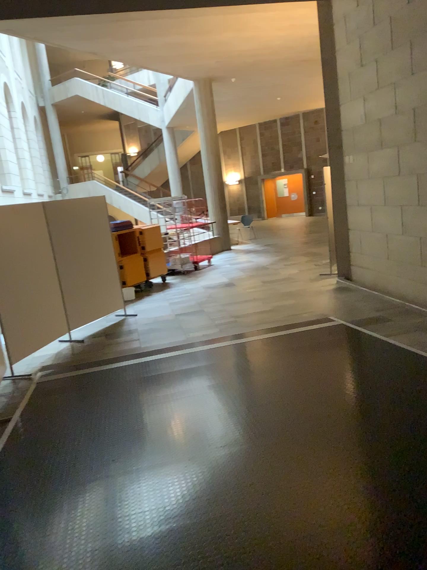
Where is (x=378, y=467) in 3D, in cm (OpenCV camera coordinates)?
(88, 99, 254)

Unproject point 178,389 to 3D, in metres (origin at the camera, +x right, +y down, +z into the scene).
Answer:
(-0.32, 0.92, 4.11)

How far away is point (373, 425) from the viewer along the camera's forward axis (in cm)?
299

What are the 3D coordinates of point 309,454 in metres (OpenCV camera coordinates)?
(0.55, 1.00, 2.75)

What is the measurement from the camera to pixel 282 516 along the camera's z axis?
7.30 feet

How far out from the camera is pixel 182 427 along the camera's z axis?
11.0 ft

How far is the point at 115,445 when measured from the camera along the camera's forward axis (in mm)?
3219

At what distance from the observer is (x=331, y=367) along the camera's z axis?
418cm

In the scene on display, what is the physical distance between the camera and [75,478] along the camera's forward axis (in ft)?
9.36

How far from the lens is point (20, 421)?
13.4 feet

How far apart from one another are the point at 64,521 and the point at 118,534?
0.35 m

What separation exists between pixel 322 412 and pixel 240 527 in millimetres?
1288

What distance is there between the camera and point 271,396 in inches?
145

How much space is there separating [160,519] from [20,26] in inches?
129

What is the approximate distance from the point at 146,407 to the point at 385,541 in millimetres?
2211

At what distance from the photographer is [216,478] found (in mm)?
2629
